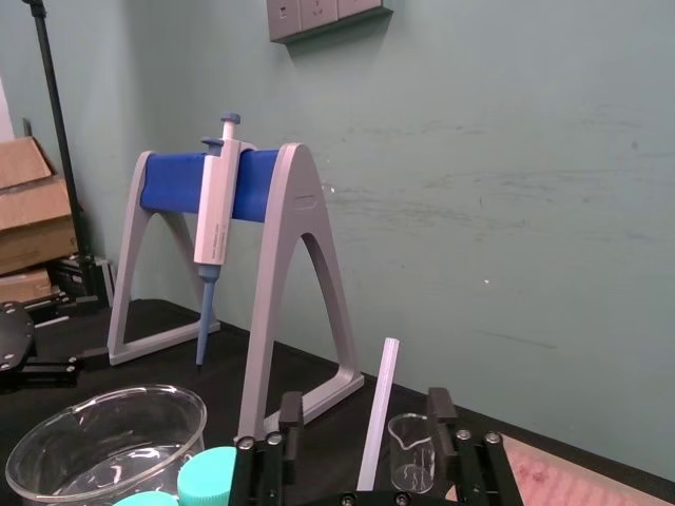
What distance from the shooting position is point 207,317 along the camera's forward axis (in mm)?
409

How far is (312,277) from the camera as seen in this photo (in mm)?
910

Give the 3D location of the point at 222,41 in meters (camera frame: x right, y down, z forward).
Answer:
(-0.273, -0.499, 0.941)

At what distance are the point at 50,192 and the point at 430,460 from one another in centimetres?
170.6

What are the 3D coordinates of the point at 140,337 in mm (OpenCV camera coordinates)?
(-312, 122, 643)

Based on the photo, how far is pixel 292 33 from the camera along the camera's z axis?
762 mm

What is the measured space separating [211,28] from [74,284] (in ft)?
3.617

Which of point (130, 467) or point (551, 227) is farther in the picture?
point (551, 227)

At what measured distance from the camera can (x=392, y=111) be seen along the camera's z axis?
2.322ft

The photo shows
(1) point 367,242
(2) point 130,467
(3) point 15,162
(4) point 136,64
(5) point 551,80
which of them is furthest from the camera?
(3) point 15,162

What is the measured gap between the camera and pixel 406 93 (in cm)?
68.4

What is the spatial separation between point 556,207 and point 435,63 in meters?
0.287

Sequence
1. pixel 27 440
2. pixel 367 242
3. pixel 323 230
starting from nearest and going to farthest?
pixel 27 440
pixel 323 230
pixel 367 242

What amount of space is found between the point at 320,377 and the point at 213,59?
82.1 centimetres

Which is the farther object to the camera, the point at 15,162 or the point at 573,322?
the point at 15,162

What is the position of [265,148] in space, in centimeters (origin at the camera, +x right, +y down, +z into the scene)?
(-17.0, -24.9, 92.4)

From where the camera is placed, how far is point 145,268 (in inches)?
58.20

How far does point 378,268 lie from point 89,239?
1.444 meters

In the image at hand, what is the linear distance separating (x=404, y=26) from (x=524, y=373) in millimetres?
589

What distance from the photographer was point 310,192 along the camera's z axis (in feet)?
1.244

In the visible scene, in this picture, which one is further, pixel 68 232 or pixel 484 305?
pixel 68 232

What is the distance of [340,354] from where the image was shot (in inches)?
18.59

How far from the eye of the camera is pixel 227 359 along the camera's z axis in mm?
554
